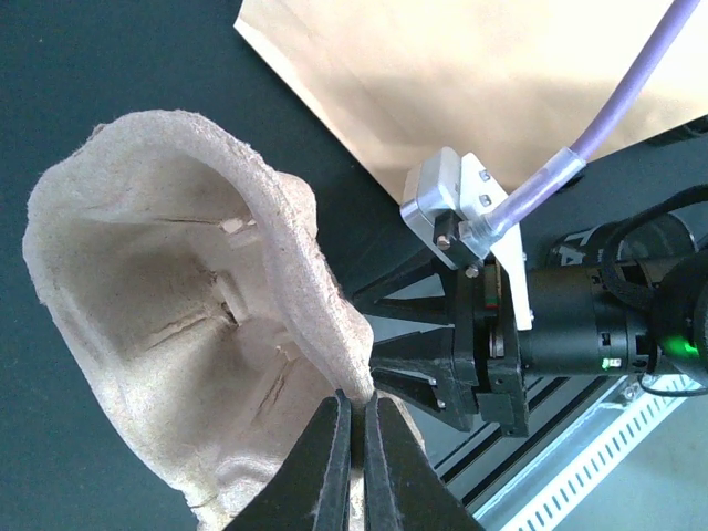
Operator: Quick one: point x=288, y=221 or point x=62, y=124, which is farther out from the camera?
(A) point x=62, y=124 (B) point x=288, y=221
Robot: A
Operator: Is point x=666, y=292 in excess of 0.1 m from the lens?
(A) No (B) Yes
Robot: B
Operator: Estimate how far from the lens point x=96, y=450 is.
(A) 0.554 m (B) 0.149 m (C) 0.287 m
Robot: C
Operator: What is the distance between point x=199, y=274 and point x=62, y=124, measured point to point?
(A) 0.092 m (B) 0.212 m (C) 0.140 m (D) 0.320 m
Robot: B
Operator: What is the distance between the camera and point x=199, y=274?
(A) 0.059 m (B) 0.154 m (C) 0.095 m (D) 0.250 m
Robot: B
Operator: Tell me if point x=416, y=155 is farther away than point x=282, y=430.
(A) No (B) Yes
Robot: B
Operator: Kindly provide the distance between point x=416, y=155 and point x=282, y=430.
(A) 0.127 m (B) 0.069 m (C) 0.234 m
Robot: C
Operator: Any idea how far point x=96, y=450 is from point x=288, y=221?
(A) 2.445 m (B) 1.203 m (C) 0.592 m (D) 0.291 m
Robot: D
